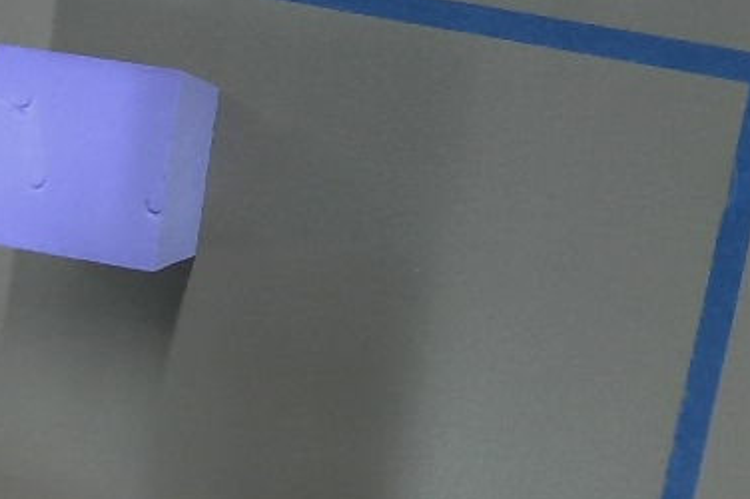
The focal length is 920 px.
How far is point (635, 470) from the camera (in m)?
0.310
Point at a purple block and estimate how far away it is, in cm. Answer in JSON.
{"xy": [90, 150], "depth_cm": 27.7}
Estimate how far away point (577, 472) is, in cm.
31.3
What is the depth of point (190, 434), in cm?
33.4
